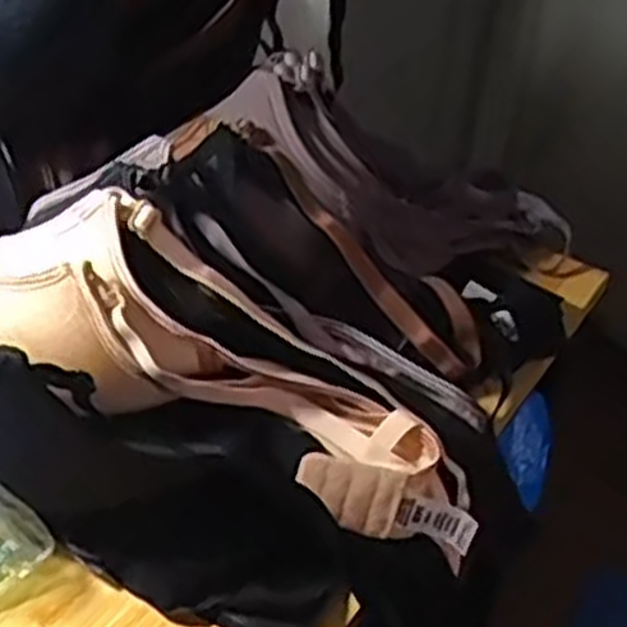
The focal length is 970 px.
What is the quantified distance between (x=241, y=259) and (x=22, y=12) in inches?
5.77

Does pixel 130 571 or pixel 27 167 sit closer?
pixel 130 571

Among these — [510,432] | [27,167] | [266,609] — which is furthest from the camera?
[510,432]

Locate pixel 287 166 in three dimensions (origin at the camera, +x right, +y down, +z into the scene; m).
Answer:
(-0.013, -0.075, 0.501)

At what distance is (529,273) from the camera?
65.6cm

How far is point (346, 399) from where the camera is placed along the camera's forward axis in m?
0.490

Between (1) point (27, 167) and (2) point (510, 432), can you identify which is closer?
(1) point (27, 167)

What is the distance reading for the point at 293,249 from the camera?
500mm

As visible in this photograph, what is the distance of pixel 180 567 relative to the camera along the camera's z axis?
43.6 cm

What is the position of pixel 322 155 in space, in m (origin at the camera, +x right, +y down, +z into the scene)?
(0.005, -0.084, 0.522)

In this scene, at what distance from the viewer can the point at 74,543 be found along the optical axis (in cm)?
43.7

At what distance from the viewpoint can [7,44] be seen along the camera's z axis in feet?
1.454

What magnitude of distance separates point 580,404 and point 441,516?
1266 mm

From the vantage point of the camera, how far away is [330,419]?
491 mm

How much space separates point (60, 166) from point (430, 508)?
280 mm

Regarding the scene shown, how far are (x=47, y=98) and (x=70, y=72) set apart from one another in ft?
0.064

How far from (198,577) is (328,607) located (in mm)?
61

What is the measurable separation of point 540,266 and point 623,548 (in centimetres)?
68.3

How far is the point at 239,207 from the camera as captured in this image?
19.10 inches

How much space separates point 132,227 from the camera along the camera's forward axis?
0.434 meters

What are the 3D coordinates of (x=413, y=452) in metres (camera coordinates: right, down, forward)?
(0.050, 0.070, 0.486)

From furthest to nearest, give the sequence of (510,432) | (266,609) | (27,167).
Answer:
(510,432)
(27,167)
(266,609)

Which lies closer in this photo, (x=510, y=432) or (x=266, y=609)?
(x=266, y=609)
